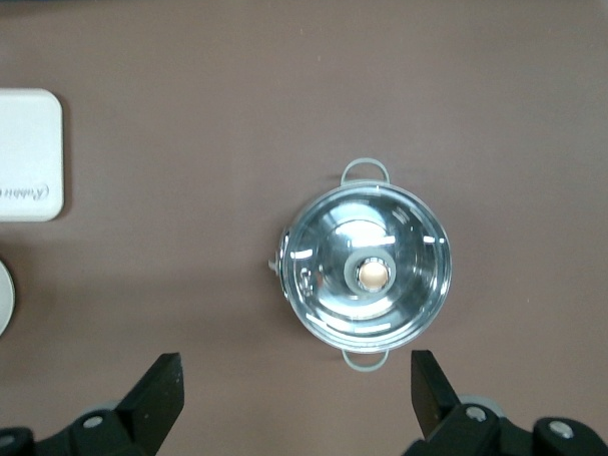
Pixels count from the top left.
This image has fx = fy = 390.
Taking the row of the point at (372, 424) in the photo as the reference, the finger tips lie above it.
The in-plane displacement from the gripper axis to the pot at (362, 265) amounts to 0.064 meters to the right and 0.041 meters down.
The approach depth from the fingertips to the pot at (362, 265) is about 0.334 meters.
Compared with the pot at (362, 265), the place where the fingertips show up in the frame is lower.
